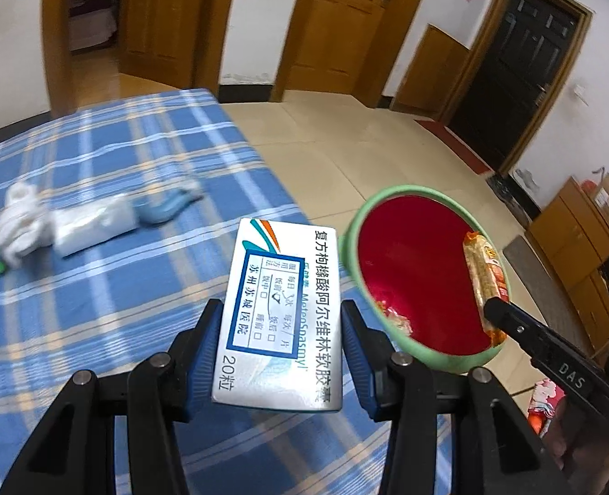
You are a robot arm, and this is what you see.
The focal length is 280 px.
Give me the depth of pixel [272, 57]. Answer in feet. A rough figure will do.
From the viewpoint of this photo, pixel [272, 57] is 4 ft away.
Which is nearer to the camera, would you say: pixel [275, 177] or pixel [241, 111]?
Between pixel [275, 177] and pixel [241, 111], the one more in the foreground is pixel [275, 177].
How far away does pixel [110, 44] sit from the point where this was shot in feet? A rough figure will do.
The photo places pixel [110, 44] at a depth of 6 ft.
Estimate how far from the lens pixel [358, 281] is. Answer in feet. A rough figure will do.
Looking through the camera, pixel [358, 281] is about 1 ft away.
How far from the camera would you say pixel [500, 234] is in feet? A rough figure will do.
Relative to the camera, pixel [500, 234] sits at a depth of 5 ft.
Distance of pixel [494, 155] from the lens in feet? A rough figure will do.
Pixel [494, 155] lies at roughly 7 ft from the camera.
Judging from the image, how far is pixel [241, 111] from pixel [494, 155] in feet? A rough figure will do.
The distance separating pixel [241, 111] and pixel [494, 155] is roughly 8 ft.
